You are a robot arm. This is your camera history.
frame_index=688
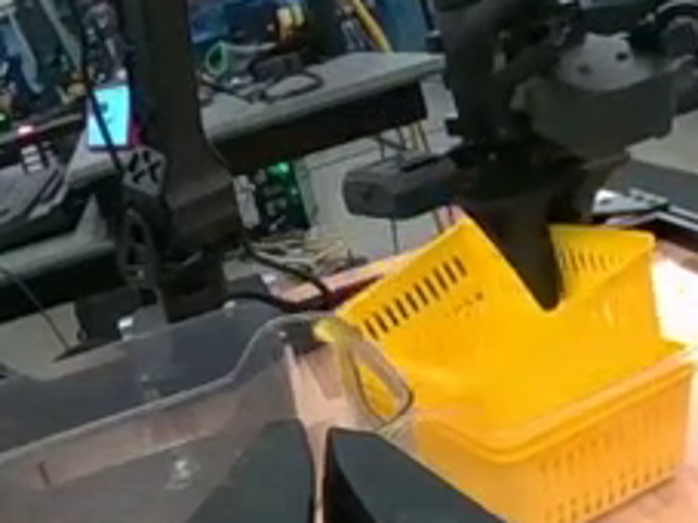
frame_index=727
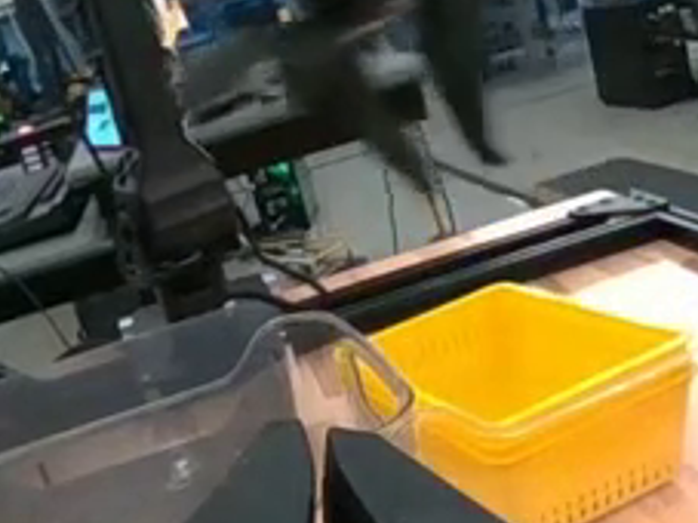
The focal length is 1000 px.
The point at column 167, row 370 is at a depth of 55.4 cm.
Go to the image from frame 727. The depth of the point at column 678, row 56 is 420.9 cm.
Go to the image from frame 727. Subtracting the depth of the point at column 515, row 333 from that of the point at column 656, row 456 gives -12.4 cm.
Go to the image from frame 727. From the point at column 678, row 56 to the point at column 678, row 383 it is 401.5 cm.
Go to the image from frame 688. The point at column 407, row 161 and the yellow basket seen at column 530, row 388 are 11.7 cm apart.
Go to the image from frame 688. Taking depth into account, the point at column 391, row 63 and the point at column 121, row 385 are 82.6 cm apart.
